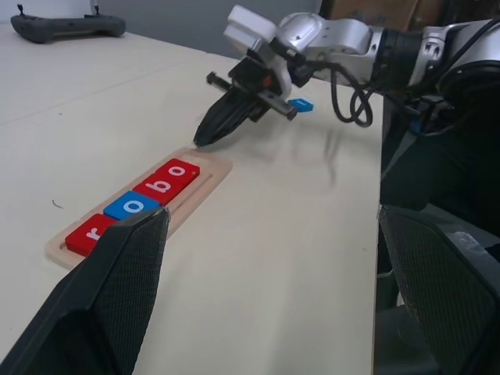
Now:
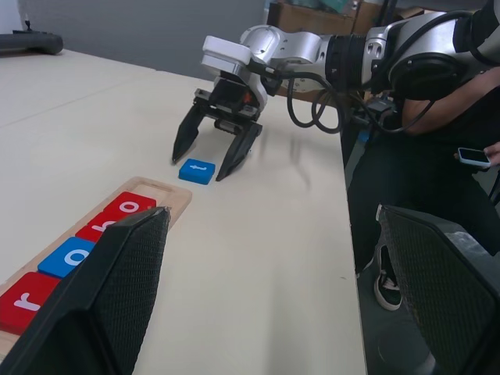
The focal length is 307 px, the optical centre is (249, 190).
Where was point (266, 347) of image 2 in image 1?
[285, 299]
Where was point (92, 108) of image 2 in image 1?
[148, 87]
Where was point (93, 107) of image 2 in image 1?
[149, 86]
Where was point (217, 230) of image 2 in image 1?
[252, 200]
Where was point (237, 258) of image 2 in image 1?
[268, 226]
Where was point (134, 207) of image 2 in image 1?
[181, 171]
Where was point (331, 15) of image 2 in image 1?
[388, 5]
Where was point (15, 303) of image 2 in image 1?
[86, 234]
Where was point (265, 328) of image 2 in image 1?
[286, 284]
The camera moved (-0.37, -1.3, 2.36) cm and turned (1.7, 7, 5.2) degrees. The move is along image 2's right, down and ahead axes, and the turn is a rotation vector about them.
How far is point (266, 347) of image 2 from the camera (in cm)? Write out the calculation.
Same point in image 1: (285, 299)
Lens distortion: small
Corrected for the turn = (285, 299) rotated by (-1.7, -7, -5.2) degrees = (258, 306)
Shift in y = 306 - 347 = -41 px
Pixels from centre = 306 - 190 = 116 px
Depth = (focal length * move down - pixels from centre * move ahead) / shift = (307 * (-1.3) - 116 * 2.36) / (-41) = (-399.1 - 273.76) / (-41) = -672.86 / (-41) = 16.4 cm
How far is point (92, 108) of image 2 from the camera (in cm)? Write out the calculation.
Same point in image 1: (148, 87)
Lens distortion: small
Corrected for the turn = (148, 87) rotated by (-1.7, -7, -5.2) degrees = (97, 104)
Shift in x = 97 - 92 = 5 px, too small to triangulate
Depth: about 40.3 cm
